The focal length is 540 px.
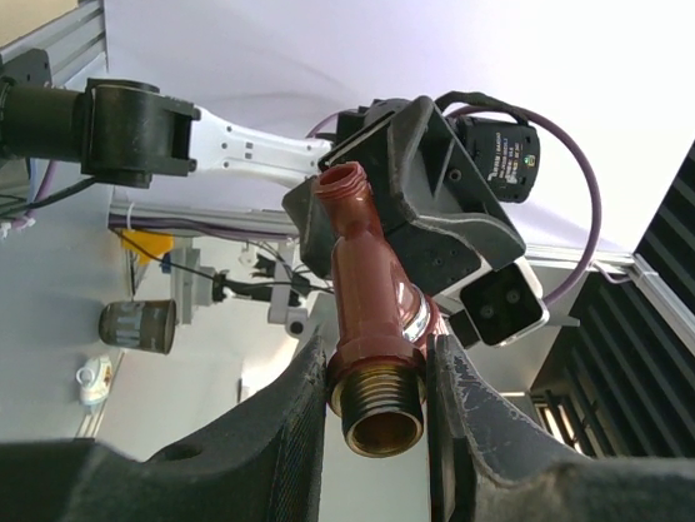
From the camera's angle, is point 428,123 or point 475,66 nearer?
point 428,123

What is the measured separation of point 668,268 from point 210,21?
2.807m

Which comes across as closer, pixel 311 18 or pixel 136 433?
pixel 311 18

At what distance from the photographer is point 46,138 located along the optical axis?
0.476m

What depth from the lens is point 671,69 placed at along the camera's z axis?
793 mm

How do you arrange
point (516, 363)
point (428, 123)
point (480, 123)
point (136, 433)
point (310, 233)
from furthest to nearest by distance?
point (516, 363)
point (136, 433)
point (480, 123)
point (428, 123)
point (310, 233)

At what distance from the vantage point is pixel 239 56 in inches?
29.60

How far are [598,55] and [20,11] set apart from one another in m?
0.730

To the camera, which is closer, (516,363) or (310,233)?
(310,233)

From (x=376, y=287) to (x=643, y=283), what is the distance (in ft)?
3.155

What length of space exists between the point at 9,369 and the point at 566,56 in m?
0.805

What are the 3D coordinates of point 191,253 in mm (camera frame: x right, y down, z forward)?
(-403, -20, 1483)

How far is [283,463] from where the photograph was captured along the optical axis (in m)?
0.072

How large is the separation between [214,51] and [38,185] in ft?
0.984

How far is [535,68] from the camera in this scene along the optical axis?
780 millimetres

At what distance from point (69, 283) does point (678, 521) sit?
761 millimetres

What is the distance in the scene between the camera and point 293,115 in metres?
0.802

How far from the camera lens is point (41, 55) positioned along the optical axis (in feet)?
1.807

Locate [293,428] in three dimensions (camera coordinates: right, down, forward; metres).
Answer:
(-0.008, 0.026, 0.085)

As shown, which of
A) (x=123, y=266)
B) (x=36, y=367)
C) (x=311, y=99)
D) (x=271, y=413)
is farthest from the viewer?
(x=123, y=266)

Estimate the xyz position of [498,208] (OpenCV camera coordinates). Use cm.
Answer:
(8.0, -2.8, 27.4)

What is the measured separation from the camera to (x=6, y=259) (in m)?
0.533

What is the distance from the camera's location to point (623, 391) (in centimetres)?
306.9
